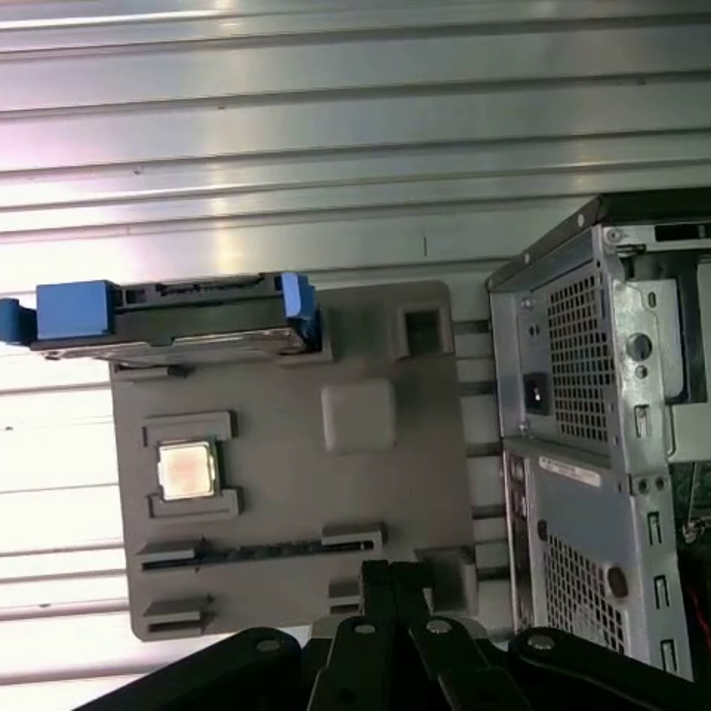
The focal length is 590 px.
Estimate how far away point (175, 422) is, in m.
0.36
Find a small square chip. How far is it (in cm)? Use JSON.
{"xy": [187, 468], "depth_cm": 35.2}
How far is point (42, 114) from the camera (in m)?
0.38
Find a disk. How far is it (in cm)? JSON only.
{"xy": [172, 319], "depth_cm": 22.2}
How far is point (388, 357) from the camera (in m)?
0.37
